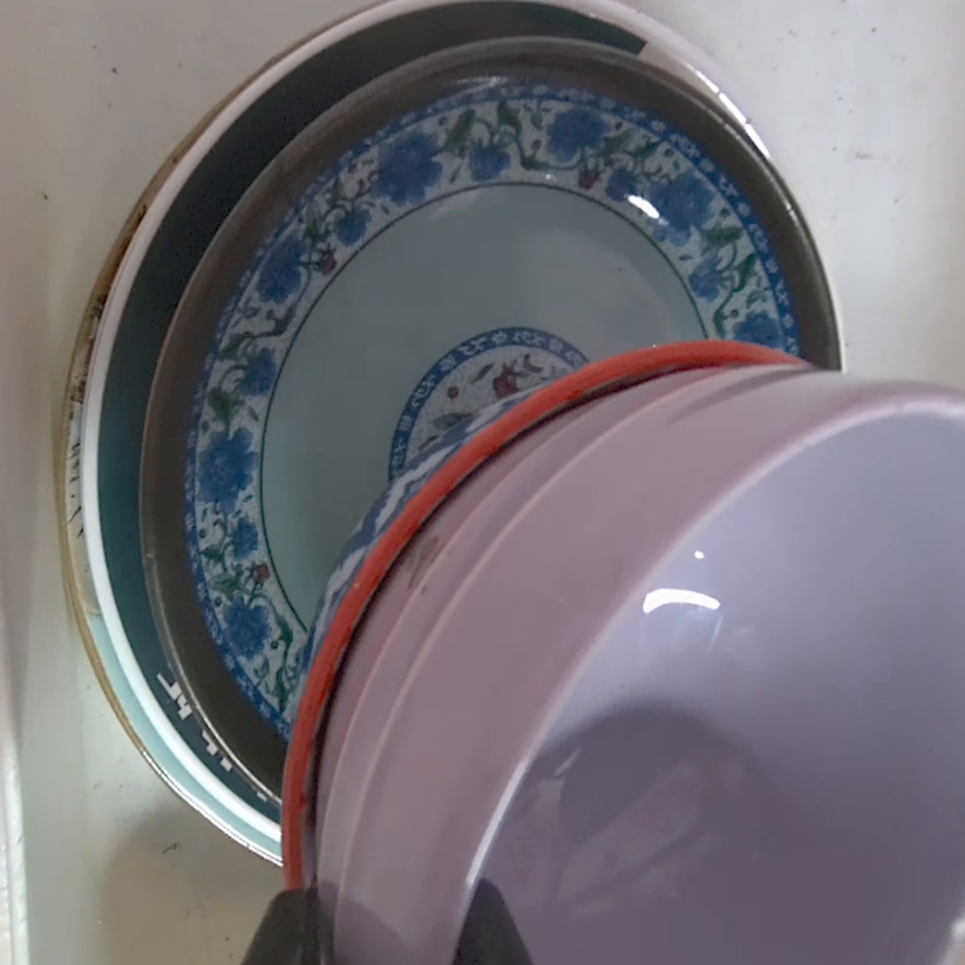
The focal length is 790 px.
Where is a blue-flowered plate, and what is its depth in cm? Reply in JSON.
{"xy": [525, 216], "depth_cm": 16.0}
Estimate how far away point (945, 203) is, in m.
0.23
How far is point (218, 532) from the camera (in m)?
0.15
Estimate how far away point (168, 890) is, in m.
0.21
